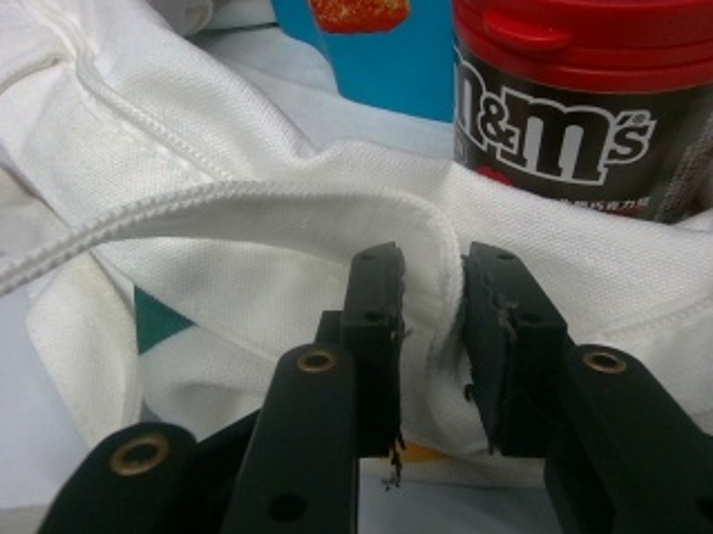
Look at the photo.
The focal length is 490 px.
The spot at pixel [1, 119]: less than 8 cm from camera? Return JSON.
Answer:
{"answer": false}
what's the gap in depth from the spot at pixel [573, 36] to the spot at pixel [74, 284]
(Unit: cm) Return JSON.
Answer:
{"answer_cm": 4.6}
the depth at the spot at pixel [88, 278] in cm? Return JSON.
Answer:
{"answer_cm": 12.5}
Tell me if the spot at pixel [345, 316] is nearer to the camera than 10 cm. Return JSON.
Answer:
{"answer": true}
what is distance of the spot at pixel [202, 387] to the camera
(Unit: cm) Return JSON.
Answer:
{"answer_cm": 9.7}
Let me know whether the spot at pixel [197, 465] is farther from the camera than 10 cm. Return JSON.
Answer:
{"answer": false}
